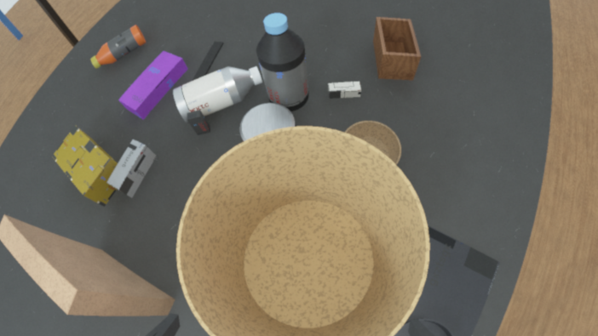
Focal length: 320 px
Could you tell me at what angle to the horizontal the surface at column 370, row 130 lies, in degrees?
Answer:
60
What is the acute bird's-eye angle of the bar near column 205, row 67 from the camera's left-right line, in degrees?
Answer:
74
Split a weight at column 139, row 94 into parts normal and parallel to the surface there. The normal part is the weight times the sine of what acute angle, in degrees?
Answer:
90
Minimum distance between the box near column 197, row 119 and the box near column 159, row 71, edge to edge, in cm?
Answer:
12
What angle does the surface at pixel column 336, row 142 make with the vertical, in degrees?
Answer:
7
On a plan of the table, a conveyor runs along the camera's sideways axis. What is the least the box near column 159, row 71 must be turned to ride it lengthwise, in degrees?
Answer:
57
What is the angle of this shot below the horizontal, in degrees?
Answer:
66
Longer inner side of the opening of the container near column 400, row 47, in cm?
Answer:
9
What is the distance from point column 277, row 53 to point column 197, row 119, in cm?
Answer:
17
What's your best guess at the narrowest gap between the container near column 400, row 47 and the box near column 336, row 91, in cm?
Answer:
4
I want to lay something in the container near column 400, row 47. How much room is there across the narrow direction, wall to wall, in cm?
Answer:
5
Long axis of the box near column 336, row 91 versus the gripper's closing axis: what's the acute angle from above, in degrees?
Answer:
4
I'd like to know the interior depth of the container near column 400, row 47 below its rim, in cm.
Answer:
6
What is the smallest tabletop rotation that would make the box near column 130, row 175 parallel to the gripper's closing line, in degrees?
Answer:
66
